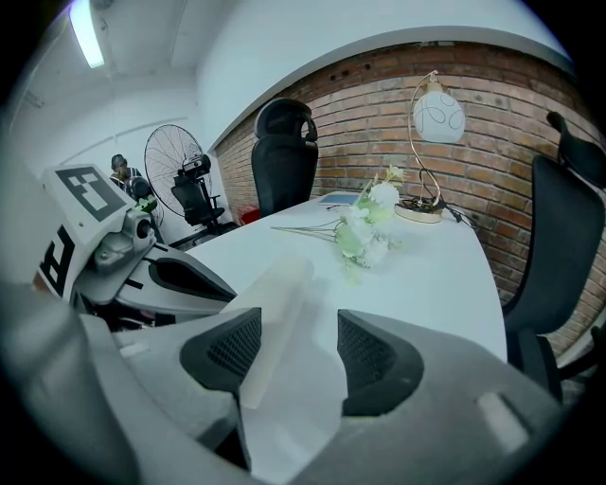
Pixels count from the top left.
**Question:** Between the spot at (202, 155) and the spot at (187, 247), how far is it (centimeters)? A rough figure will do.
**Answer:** Approximately 185 centimeters.

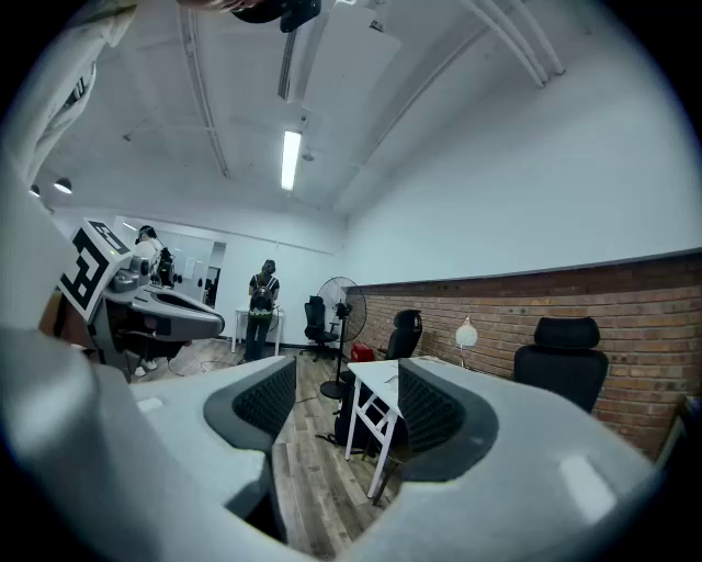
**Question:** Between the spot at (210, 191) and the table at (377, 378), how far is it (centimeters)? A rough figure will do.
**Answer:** Approximately 428 centimeters.

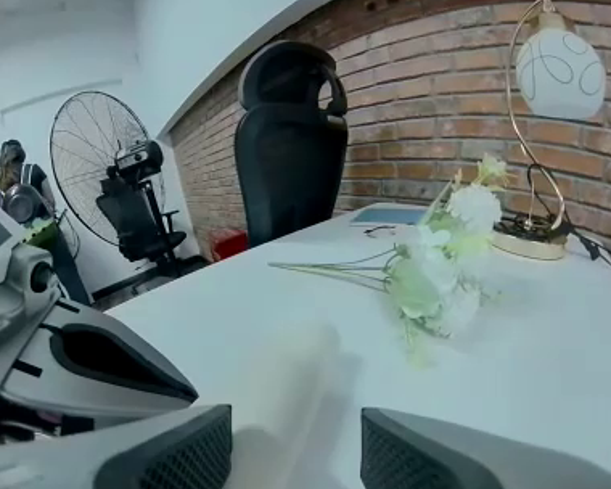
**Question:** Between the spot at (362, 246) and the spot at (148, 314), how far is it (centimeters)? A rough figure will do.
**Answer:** Approximately 35 centimeters.

